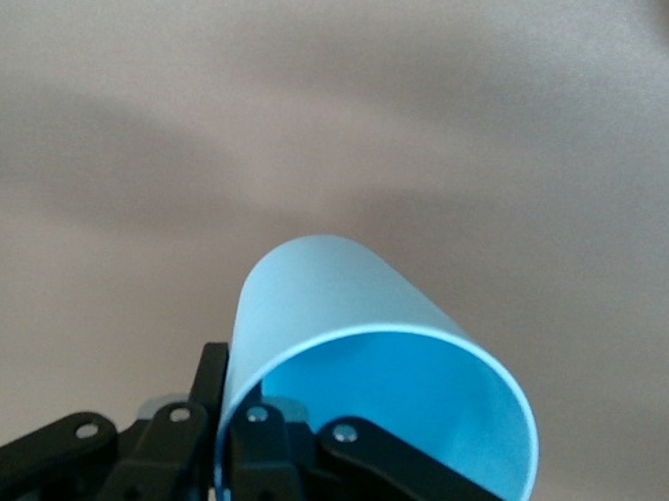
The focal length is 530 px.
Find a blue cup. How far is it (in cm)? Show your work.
Pixel: (335, 334)
Opposite edges: (227, 376), (505, 369)
Apparent span = √((505 − 227)² + (376 − 369)²) = 278 px
True span ≈ 6.6 cm
Depth = focal length × true span / apparent span = 530 × 6.6 / 278 = 12.6 cm
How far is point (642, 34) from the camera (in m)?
0.26
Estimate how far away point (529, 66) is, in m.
0.27
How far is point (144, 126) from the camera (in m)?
0.29
